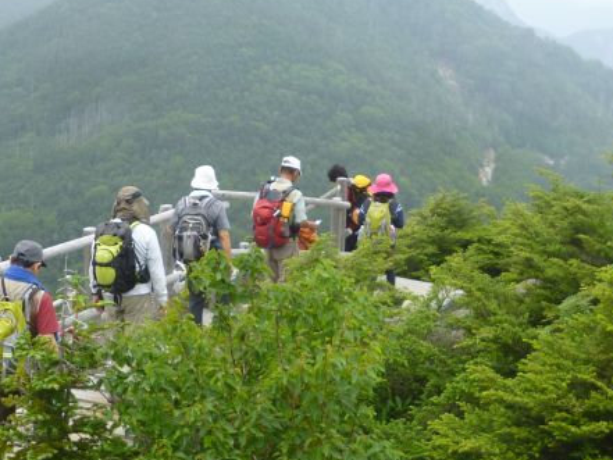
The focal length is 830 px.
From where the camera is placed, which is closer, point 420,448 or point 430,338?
point 420,448

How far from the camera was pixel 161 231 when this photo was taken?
876 centimetres

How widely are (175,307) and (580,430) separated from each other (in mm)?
2343

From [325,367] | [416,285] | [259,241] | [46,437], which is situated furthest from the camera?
[416,285]

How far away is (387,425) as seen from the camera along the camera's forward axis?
5514 mm

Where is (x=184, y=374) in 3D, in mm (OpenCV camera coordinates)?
(-594, 700, 3945)

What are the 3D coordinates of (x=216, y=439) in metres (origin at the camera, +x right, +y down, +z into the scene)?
(-0.41, 0.94, 3.68)

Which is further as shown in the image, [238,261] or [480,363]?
[480,363]

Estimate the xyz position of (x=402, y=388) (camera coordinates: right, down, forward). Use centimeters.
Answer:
(76, 128, 674)

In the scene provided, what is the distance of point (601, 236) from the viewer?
7493 millimetres

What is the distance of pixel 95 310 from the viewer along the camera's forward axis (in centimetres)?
639

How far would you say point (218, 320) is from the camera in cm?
417

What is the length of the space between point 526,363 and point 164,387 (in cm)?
246

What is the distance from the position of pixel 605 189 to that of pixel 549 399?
5.52 m

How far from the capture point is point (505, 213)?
10.3 m

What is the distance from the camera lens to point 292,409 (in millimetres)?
3839

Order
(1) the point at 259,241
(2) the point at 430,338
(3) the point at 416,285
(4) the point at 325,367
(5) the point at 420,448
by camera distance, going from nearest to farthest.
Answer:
(4) the point at 325,367
(5) the point at 420,448
(2) the point at 430,338
(1) the point at 259,241
(3) the point at 416,285

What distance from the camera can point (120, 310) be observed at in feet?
20.6

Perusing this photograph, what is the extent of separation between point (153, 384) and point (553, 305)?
4.00m

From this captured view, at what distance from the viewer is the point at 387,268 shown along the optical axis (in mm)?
9098

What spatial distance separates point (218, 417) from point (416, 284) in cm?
750

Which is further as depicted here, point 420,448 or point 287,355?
point 420,448

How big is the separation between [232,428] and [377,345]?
77cm
